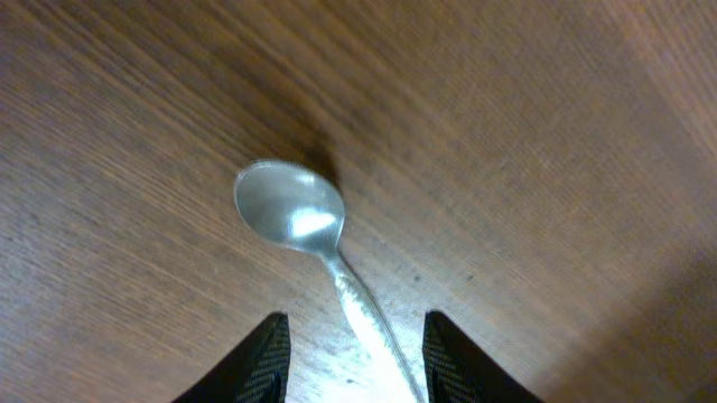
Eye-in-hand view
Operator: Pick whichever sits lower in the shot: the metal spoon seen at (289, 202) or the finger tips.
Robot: The finger tips.
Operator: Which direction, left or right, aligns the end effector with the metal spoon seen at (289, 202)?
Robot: Left.
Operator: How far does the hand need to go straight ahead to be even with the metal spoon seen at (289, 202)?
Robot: 0.031m.
